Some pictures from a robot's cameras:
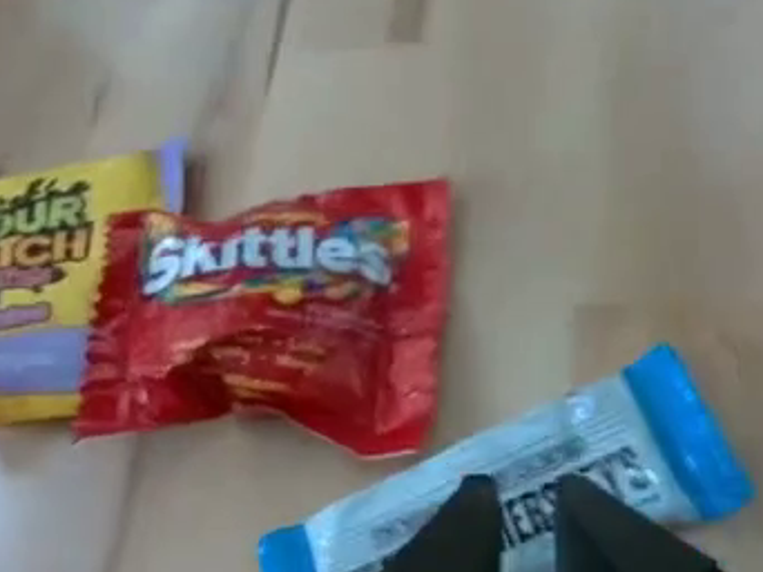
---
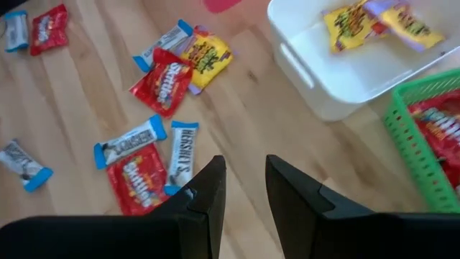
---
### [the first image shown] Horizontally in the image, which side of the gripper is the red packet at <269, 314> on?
left

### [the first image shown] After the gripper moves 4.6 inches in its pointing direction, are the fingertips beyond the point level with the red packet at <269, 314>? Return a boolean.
true

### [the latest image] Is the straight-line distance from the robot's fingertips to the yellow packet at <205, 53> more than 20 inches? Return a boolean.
false

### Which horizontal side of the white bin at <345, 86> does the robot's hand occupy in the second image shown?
left

